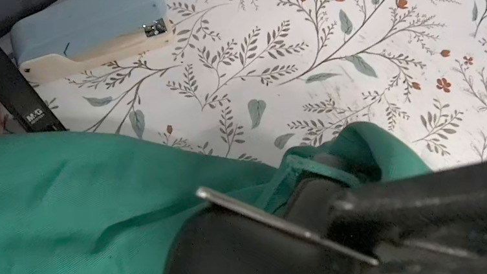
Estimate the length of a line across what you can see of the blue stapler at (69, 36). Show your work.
Physical size ~ 14.3 cm
Edges: (15, 55), (165, 5)
Size in pixels = sqrt((165 - 15)**2 + (55 - 5)**2) = 158 px
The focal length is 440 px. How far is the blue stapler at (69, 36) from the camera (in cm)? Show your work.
Distance = focal length * physical size / size in pixels = 440 * 14.3 / 158 = 39.8 cm
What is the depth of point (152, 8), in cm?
40.8
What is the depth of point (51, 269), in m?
0.359
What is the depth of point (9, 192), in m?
0.361
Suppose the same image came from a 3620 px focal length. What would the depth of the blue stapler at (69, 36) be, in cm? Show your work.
Distance = focal length * physical size / size in pixels = 3620 * 14.3 / 158 = 327.6 cm
